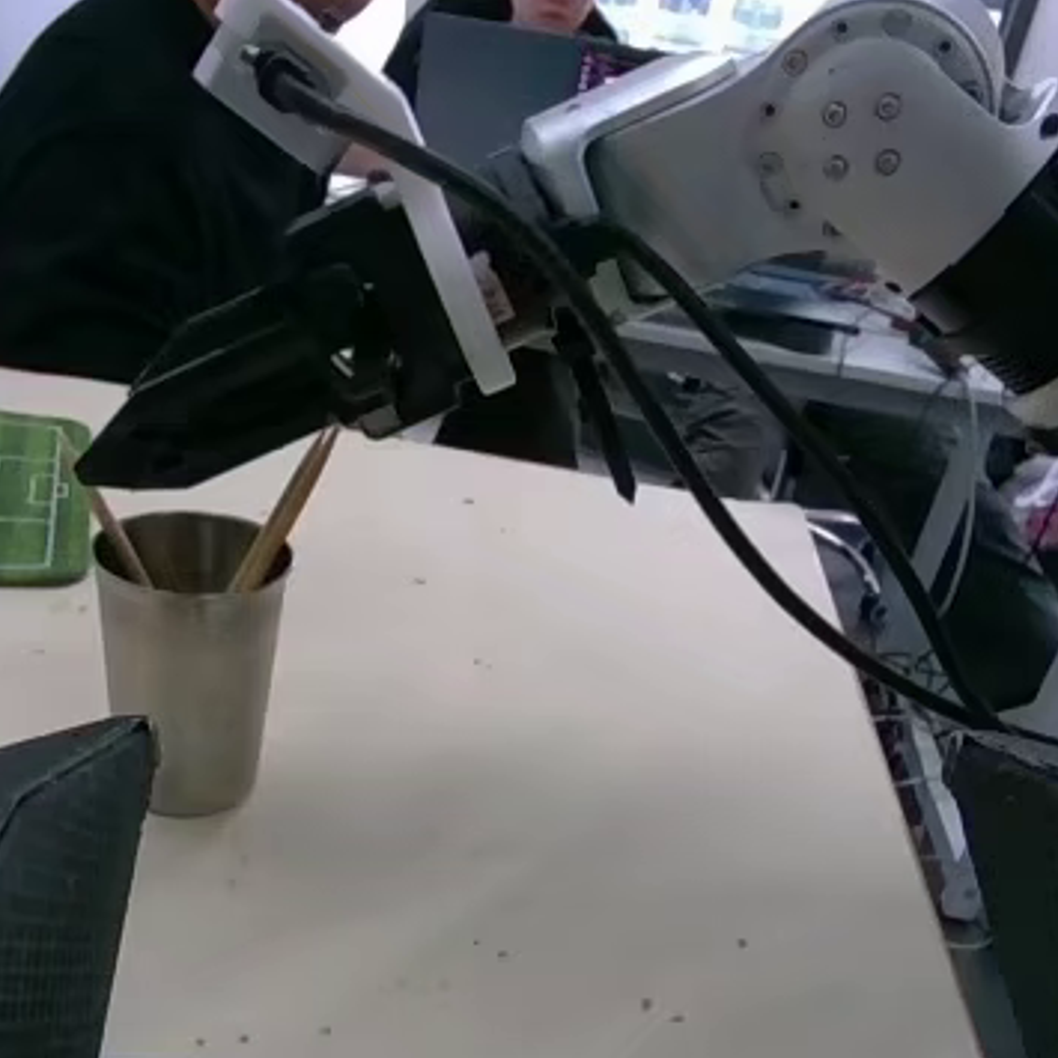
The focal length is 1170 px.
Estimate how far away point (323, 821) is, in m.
0.392
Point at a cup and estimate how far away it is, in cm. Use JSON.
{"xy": [186, 642], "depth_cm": 34.3}
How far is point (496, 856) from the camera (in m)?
0.387
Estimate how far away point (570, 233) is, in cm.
29.3
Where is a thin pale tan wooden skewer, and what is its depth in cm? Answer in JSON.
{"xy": [272, 537], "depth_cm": 35.4}
